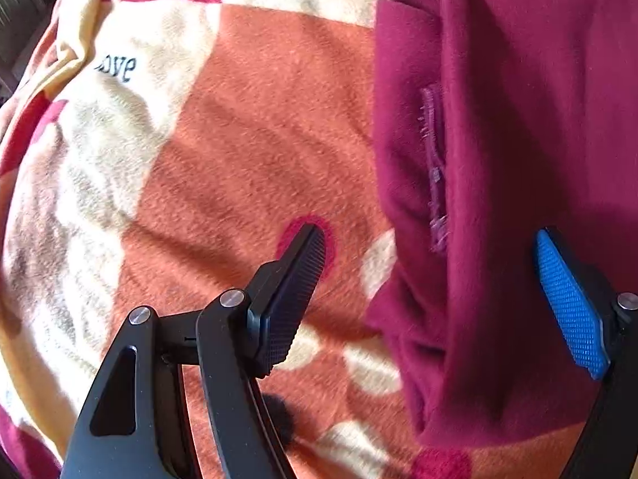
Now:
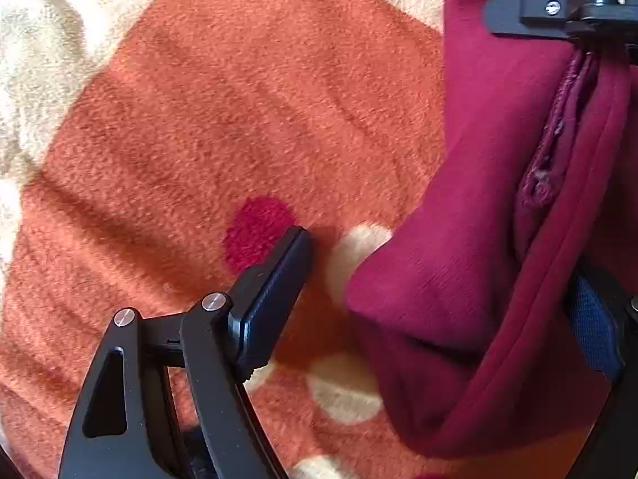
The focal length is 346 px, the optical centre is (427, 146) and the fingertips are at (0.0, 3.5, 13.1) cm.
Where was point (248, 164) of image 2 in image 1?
[291, 193]
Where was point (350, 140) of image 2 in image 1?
[373, 162]
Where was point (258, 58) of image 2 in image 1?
[289, 106]
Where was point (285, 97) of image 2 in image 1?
[316, 135]
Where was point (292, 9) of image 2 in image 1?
[308, 59]
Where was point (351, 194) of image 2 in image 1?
[378, 206]
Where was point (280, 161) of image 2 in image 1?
[317, 187]
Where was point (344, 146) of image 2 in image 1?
[369, 167]
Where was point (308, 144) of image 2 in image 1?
[338, 170]
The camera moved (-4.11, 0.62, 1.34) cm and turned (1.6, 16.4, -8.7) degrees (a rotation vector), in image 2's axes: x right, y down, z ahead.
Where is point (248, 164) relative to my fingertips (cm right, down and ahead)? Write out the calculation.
Match in image 1: (291, 193)
Lens distortion: large, but it mostly cancels out here
Corrected for the turn = (291, 193) rotated by (-1.6, -16.4, 8.7) degrees = (150, 179)
Shift in x = 150 − 248 = -98 px
Pixels from centre = 150 − 427 = -277 px
Depth = (focal length × move right − pixels from centre × move ahead) / shift = (346 × (-4.11) − (-277) × 1.34) / (-98) = (-1422.06 − (-371.18)) / (-98) = -1050.88 / (-98) = 10.7 cm
Right of the camera ≈ -6.1 cm
Down from the camera ≈ 0.6 cm
From the fingertips = (right, down, depth) − fingertips = (-6.1, 0.6, 10.7) − (0.0, 3.5, 13.1) = (-6.1, -2.9, -2.4) cm
Between the fingers? no
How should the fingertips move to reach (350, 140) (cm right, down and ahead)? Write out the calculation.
Match in image 1: (373, 162)
Lens distortion: small
Corrected for the turn = (373, 162) rotated by (-1.6, -16.4, 8.7) degrees = (261, 156)
Shift in x = 261 − 350 = -89 px
Pixels from centre = 261 − 427 = -166 px
Depth = (focal length × move right − pixels from centre × move ahead) / shift = (346 × (-4.11) − (-166) × 1.34) / (-89) = (-1422.06 − (-222.44)) / (-89) = -1199.62 / (-89) = 13.5 cm
Right of the camera = (x − centre x) × depth / focal length = (350 − 427) × 13.5 / 346 = -3.0 cm
Down from the camera = (y − centre y) × depth / focal length = (140 − 146) × 13.5 / 346 = -0.2 cm
From the fingertips = (right, down, depth) − fingertips = (-3.0, -0.2, 13.5) − (0.0, 3.5, 13.1) = (-3.0, -3.7, 0.4) cm
Between the fingers? no
